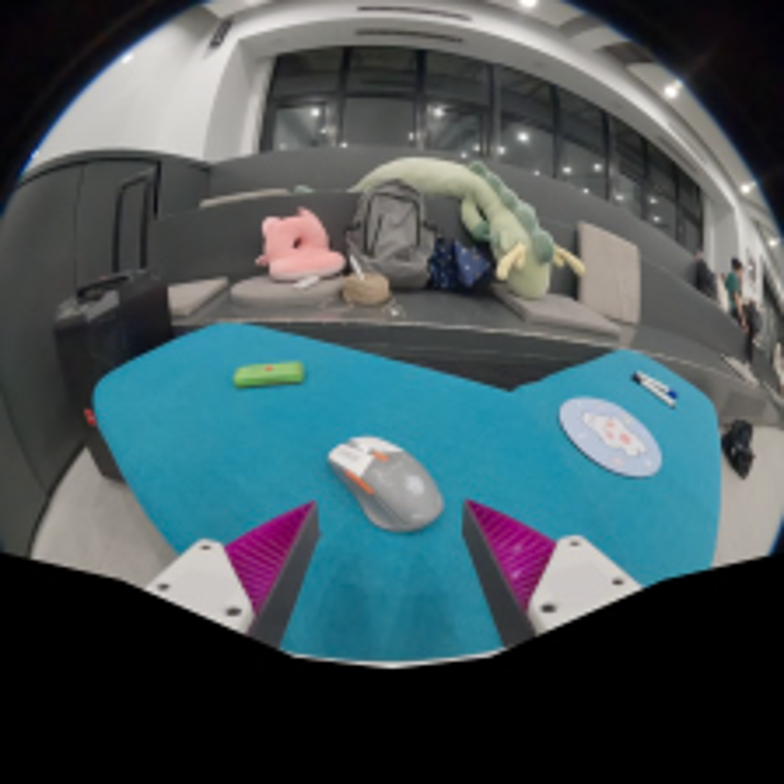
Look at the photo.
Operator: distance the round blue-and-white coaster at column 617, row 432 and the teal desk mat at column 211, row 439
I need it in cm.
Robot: It comes to 57.3 centimetres.
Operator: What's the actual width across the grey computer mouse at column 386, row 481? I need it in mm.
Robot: 60 millimetres, roughly.
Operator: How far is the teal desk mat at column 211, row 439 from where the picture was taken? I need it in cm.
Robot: Close to 32.7 centimetres.
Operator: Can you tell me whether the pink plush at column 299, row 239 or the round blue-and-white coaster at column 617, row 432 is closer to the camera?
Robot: The nearer one is the round blue-and-white coaster.
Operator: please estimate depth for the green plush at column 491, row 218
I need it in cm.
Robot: 102.1 centimetres, roughly.
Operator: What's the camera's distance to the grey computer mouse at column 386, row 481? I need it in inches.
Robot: 10.1 inches from the camera.
